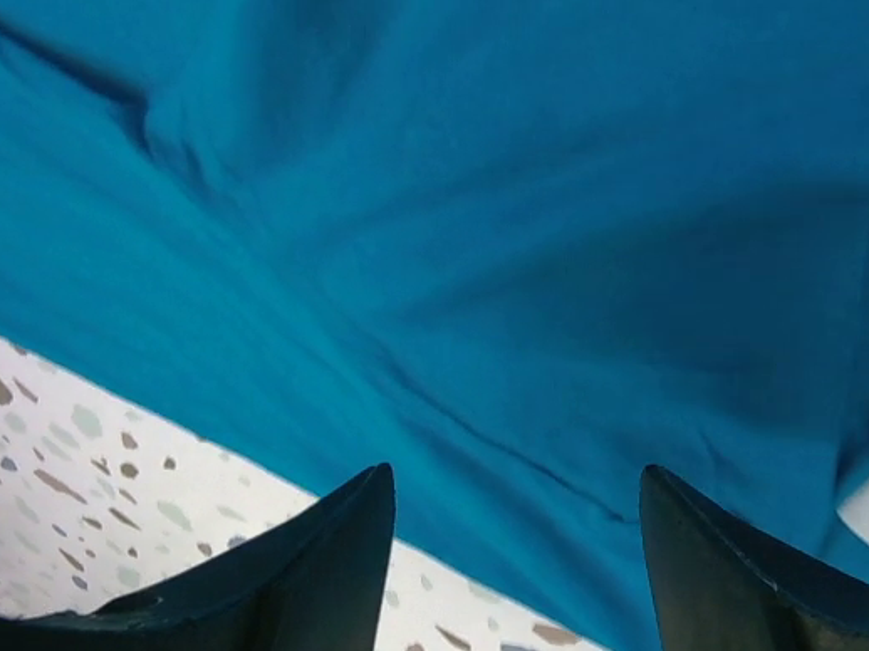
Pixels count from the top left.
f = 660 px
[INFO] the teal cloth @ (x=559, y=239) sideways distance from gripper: right by 1 cm
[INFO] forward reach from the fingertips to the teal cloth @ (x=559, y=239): 4 cm
